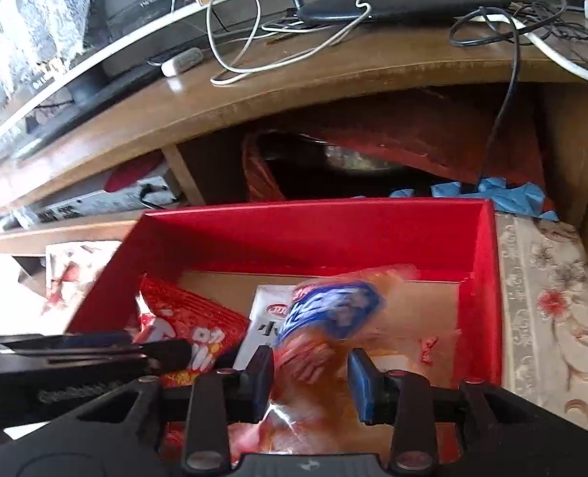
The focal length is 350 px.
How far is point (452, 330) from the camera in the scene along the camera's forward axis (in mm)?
205

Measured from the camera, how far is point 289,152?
1.209 feet

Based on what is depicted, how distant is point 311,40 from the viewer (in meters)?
0.333

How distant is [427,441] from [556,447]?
27 mm

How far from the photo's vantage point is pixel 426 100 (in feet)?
1.083

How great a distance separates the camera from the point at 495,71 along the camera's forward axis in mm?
200

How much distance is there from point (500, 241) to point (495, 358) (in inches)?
5.57

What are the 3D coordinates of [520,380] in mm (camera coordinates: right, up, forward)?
(135, -82, 168)

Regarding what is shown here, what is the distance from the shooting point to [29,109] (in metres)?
0.563

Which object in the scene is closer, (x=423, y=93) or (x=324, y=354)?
(x=324, y=354)

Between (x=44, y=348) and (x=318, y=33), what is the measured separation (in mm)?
384

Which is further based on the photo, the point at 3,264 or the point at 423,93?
the point at 3,264

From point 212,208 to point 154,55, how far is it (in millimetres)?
567

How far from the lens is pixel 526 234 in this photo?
0.228 metres

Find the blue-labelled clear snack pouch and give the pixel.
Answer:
(329,319)

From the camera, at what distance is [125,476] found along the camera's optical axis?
0.044 m

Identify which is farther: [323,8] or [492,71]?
[323,8]

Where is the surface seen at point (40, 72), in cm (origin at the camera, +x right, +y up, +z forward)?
(-48.1, 32.8, 49.1)
